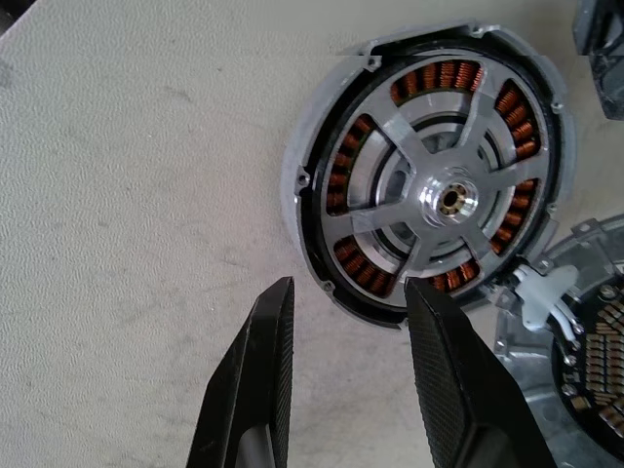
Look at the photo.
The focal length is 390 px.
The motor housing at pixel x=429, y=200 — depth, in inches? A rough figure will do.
5 inches
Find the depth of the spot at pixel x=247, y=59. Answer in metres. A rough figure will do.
0.13 metres
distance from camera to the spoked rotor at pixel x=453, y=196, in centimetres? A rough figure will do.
12 centimetres
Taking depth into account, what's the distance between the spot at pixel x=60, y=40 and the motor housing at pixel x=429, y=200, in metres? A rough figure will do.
0.12 metres
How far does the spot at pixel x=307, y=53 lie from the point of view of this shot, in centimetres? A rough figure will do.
13 centimetres
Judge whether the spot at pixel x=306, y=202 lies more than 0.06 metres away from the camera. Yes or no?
yes
